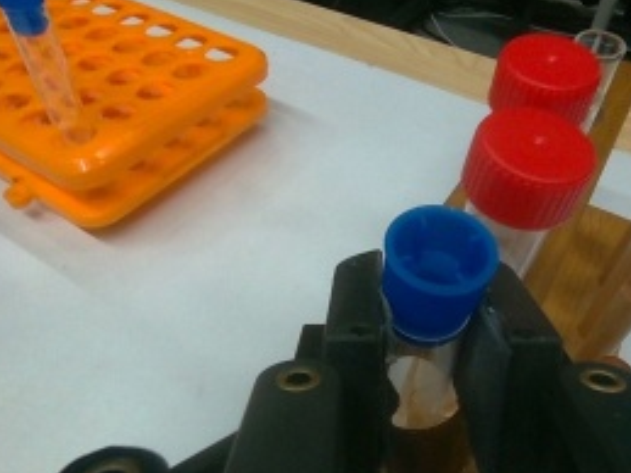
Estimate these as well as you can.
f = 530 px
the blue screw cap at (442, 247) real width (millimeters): 16
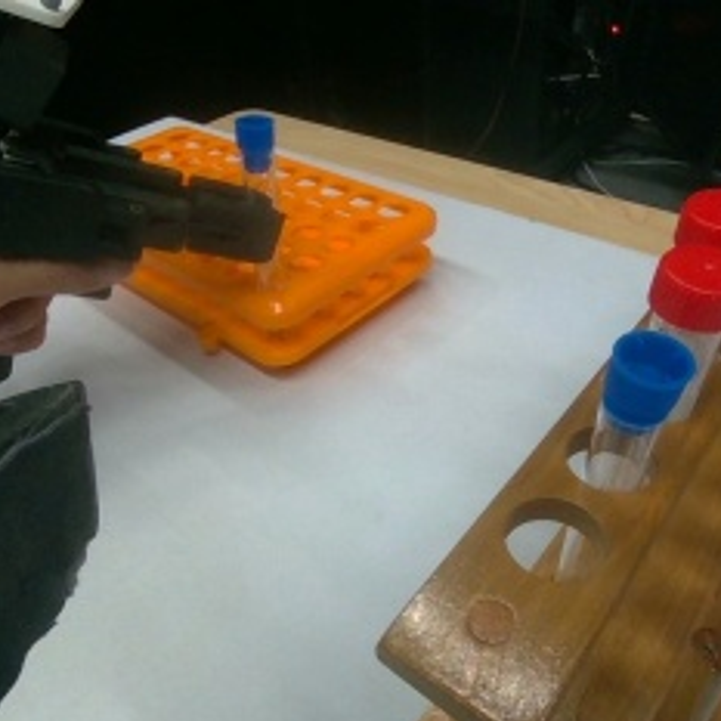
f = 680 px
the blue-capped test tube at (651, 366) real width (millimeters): 13
